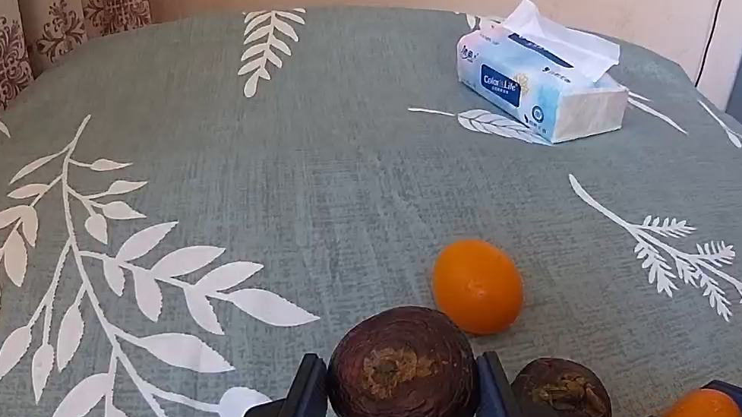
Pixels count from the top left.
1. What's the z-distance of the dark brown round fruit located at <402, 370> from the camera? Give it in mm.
about 115 mm
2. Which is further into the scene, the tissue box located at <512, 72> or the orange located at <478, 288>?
the tissue box
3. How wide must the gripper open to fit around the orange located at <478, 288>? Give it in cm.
about 3.8 cm
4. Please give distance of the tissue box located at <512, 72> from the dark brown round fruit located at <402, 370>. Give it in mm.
about 290 mm
